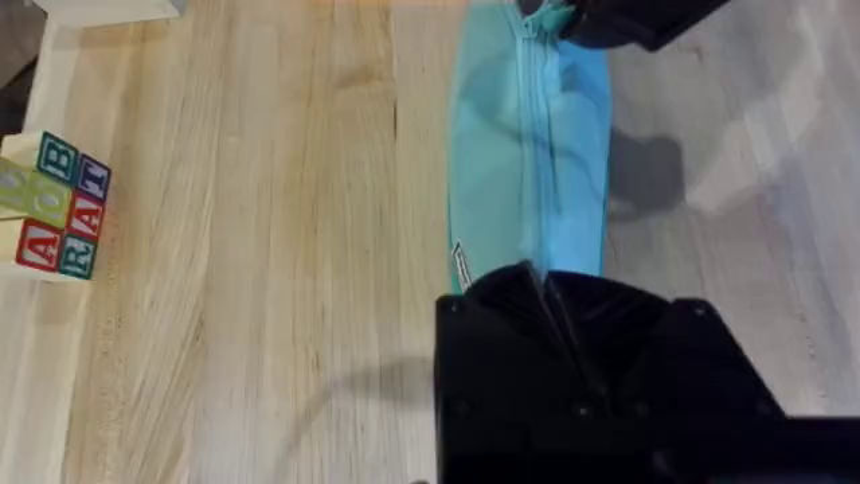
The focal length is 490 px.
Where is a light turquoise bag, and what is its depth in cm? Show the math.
Pixel: (532, 98)
Opposite edges: (450, 145), (608, 145)
Size in the image = 608 − 450 = 158 px
Real size ≈ 8.3 cm
Distance from the camera = focal length × real size ÷ size in the image = 490 × 8.3 ÷ 158 = 25.7 cm
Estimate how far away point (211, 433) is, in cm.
30.9
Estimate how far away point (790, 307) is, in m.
0.28
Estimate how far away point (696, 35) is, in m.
0.34
